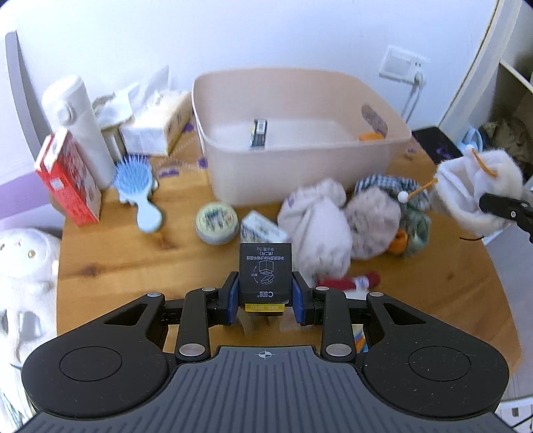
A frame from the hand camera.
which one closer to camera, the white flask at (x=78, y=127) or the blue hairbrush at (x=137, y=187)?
the white flask

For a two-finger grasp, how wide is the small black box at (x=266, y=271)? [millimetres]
roughly 28 millimetres

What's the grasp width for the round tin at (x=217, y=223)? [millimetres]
That'd be about 54 millimetres.

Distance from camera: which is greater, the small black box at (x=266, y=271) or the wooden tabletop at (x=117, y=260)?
Probably the wooden tabletop.

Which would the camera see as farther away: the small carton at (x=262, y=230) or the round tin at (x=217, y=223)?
The round tin, it's more distant.

